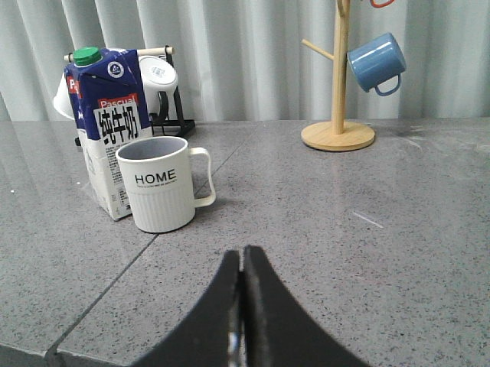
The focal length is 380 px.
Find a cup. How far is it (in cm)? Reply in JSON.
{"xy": [154, 164], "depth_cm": 41.1}
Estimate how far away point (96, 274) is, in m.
0.393
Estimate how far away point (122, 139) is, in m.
0.468
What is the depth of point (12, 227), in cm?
50.5
